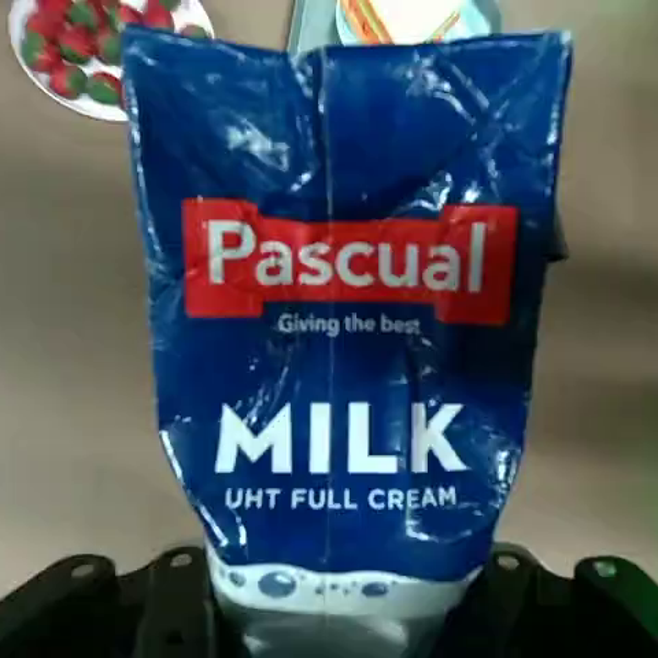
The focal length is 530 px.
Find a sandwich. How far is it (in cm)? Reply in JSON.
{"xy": [380, 21], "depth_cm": 61.0}
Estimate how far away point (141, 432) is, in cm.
48.0
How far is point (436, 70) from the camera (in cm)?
7.0
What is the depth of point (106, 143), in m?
0.522
